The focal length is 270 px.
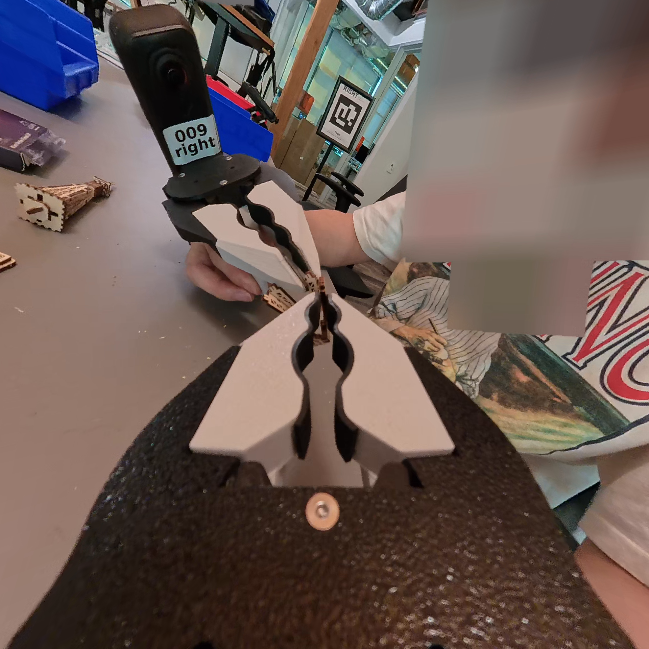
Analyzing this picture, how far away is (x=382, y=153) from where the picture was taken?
3612mm

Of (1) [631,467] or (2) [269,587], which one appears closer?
(2) [269,587]

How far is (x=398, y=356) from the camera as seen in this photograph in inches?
3.63

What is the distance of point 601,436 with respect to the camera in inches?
9.04

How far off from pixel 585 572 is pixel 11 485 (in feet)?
1.213

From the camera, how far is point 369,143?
15.507 feet

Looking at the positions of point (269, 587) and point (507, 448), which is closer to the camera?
point (269, 587)

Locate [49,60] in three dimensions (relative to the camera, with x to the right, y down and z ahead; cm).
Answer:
(-31.8, -30.6, 31.5)

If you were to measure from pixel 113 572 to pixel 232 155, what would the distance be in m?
0.259

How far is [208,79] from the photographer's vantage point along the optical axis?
1.170 metres

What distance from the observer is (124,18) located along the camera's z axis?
0.477 ft

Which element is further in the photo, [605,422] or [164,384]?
[605,422]

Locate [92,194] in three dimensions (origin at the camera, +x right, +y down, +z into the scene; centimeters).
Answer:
(-21.6, -12.1, 25.4)

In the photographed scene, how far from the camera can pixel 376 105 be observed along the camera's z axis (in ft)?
14.253

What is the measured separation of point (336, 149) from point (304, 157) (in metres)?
0.635

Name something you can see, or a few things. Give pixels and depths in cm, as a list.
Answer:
- finished wooden tower model (59, 203): 20.0 cm
- desk (88, 333): 16.5 cm
- dark purple packet (24, 144): 24.3 cm

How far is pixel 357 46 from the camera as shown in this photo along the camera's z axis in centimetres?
490.9

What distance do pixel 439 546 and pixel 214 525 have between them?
0.127ft
